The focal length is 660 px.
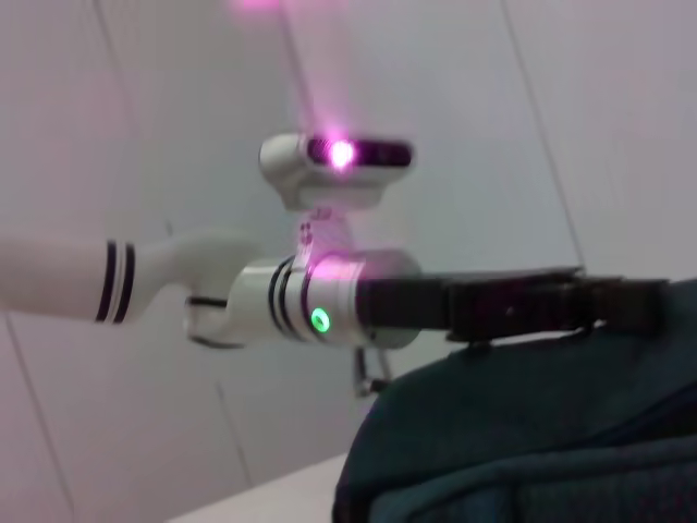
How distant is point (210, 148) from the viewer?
129.1 centimetres

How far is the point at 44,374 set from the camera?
120.8 centimetres

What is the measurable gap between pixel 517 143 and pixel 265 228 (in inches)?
28.05

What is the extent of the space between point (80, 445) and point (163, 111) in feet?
2.108

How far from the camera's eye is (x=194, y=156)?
1.283 meters

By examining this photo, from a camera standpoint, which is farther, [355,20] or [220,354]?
[220,354]

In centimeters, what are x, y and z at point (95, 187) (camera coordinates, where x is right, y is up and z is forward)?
(-48.6, 14.3, 123.8)

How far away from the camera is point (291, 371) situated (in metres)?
1.319

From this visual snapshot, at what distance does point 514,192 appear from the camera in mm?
730

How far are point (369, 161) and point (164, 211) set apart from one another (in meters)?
0.893

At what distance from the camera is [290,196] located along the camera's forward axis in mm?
468

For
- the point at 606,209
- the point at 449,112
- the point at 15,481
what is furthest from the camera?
the point at 15,481

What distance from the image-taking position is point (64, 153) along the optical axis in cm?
122.8

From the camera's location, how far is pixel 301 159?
44.8 cm

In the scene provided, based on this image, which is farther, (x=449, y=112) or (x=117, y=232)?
(x=117, y=232)

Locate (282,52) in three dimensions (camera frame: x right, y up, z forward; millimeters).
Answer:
(-148, 424, 1328)

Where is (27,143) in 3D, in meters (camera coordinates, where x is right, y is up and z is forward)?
(-0.599, 0.221, 1.214)

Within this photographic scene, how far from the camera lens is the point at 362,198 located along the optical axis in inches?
18.94

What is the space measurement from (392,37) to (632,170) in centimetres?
43.3

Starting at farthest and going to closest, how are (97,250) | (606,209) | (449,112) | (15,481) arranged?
(15,481) → (449,112) → (606,209) → (97,250)

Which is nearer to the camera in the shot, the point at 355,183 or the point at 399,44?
the point at 355,183

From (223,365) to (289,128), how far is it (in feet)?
1.604

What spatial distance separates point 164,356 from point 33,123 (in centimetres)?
49.1
